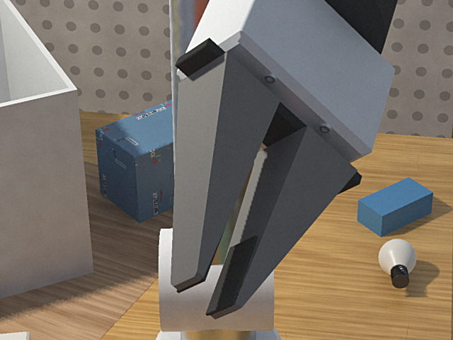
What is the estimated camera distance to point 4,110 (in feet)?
2.879

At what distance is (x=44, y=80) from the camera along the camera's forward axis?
963mm

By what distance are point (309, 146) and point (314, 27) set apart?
0.057 m

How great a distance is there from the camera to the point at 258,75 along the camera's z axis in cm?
51.1

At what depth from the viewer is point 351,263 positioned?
3.260 ft

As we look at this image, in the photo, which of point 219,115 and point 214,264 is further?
point 214,264

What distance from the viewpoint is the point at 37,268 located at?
3.151ft

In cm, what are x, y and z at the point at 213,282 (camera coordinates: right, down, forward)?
(-0.9, 7.4, 79.4)

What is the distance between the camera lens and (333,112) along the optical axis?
520 mm

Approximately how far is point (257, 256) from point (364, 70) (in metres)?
0.118

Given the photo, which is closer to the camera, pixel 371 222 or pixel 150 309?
pixel 150 309

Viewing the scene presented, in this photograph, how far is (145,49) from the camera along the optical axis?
156.1 cm

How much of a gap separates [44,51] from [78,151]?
0.088 metres

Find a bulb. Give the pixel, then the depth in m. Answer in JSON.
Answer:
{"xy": [398, 261], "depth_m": 0.956}

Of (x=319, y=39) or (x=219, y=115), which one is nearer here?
(x=219, y=115)

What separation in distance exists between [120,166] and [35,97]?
164 millimetres

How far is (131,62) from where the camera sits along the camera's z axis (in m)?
1.575

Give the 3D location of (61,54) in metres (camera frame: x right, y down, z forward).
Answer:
(-0.217, -0.152, 1.585)
